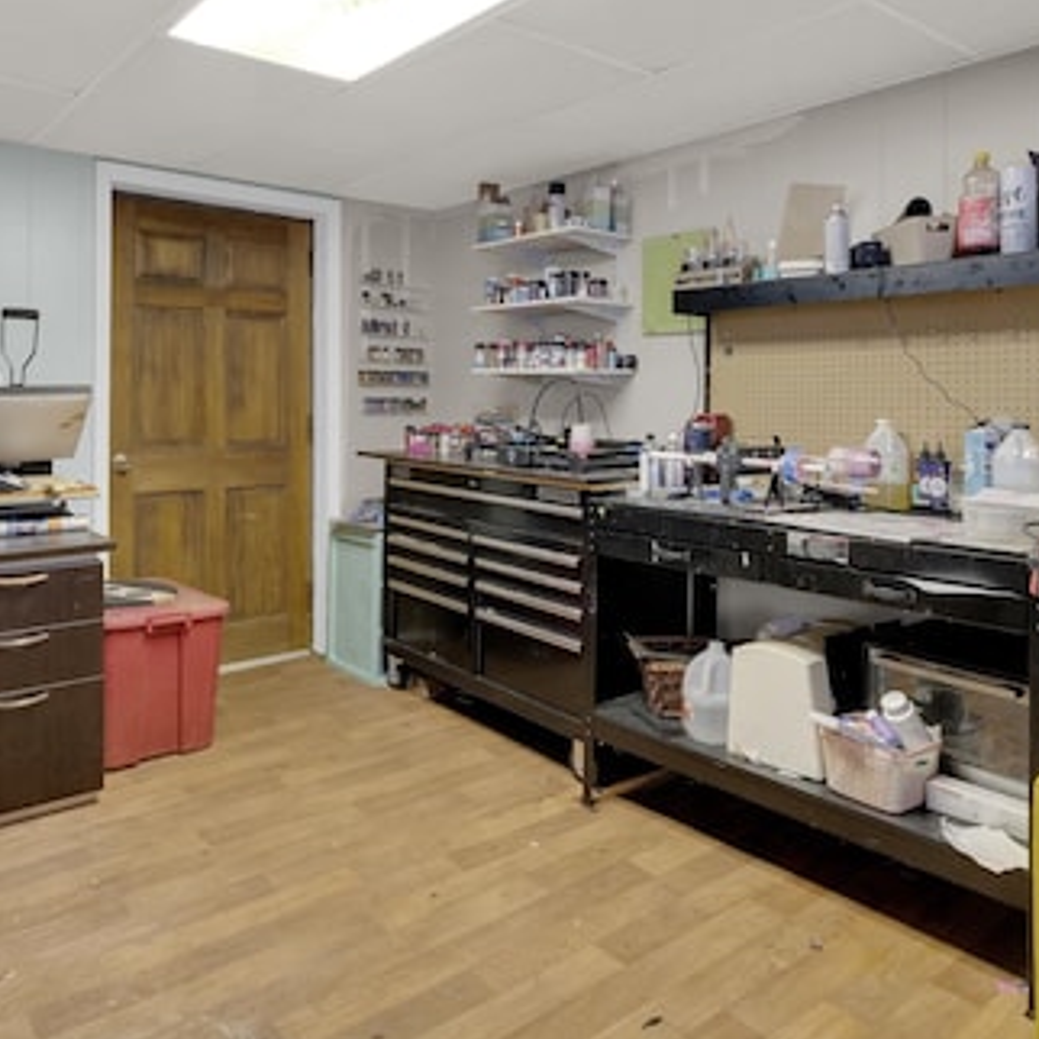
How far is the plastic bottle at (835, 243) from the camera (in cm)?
278.5
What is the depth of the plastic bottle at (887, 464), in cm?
265.8
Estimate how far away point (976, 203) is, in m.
2.455
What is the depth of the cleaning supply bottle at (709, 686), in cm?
268.4
